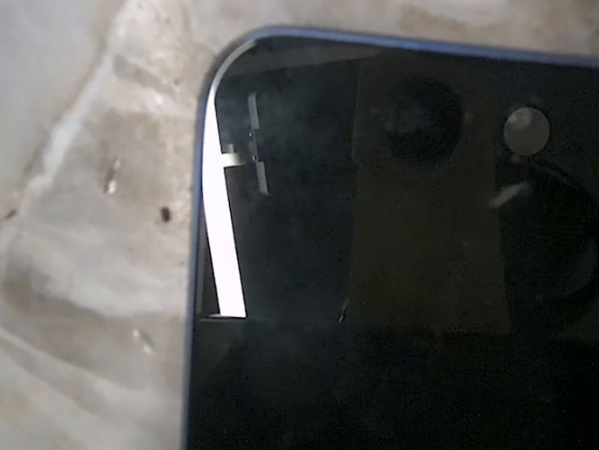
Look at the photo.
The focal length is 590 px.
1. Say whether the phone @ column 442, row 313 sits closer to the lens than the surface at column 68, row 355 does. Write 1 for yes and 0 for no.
1
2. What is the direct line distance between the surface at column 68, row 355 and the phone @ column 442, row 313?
2.5 inches
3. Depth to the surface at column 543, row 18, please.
3.2 inches
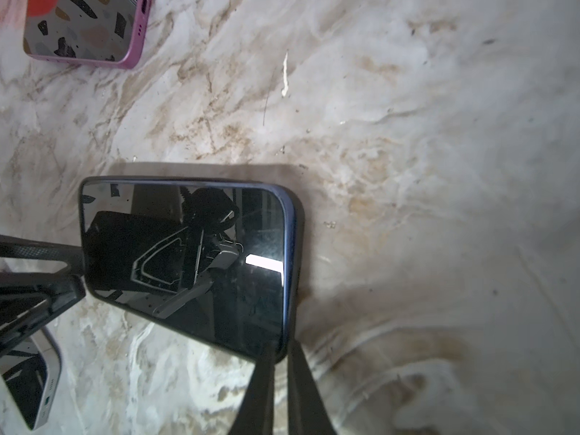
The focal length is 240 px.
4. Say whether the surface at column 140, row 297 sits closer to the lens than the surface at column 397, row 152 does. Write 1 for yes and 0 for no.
0
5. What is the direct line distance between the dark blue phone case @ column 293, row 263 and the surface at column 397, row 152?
2.2 inches
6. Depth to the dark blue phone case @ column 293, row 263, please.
3.9 inches
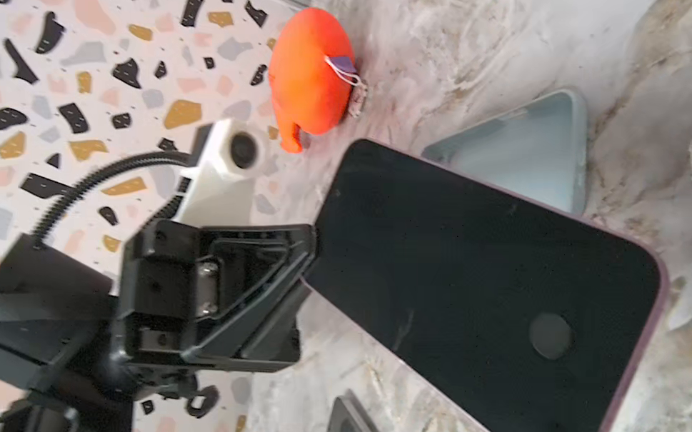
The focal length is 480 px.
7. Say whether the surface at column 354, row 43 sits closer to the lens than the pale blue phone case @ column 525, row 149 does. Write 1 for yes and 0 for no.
0
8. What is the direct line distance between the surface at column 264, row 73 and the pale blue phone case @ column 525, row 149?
25.2 inches
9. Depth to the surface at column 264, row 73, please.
33.2 inches
